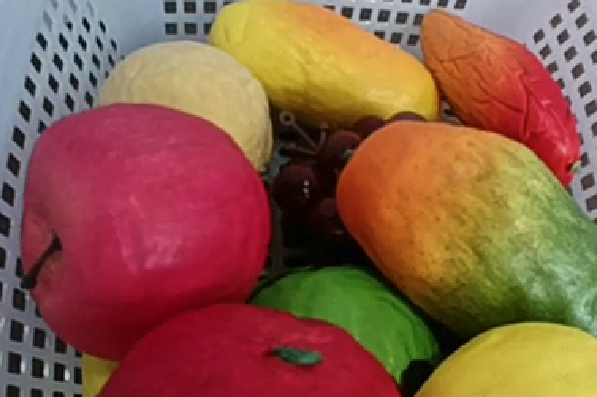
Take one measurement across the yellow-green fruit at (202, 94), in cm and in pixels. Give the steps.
Physical size: about 6.3 cm
Opposite edges: (122, 61), (270, 122)
Apparent size = sqrt((270 - 122)^2 + (122 - 61)^2) = 160 px
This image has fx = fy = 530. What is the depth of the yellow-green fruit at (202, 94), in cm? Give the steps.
Depth = focal length * physical size / apparent size = 530 * 6.3 / 160 = 20.9 cm
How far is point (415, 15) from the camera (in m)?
0.270
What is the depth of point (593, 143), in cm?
20.4
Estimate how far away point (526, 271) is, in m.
0.139
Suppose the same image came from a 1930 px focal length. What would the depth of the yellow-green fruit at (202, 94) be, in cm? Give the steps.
Depth = focal length * physical size / apparent size = 1930 * 6.3 / 160 = 76.0 cm
